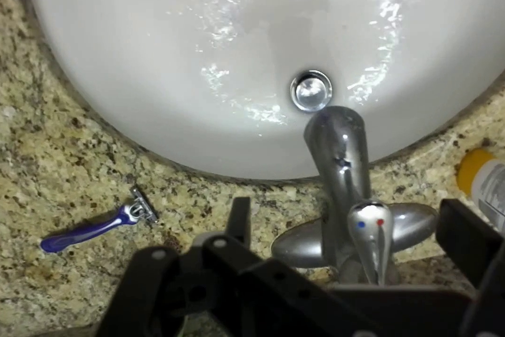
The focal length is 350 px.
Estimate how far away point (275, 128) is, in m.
0.309
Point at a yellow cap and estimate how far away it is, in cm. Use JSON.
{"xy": [477, 157], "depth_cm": 29.2}
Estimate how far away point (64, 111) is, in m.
0.296
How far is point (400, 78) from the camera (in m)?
0.290
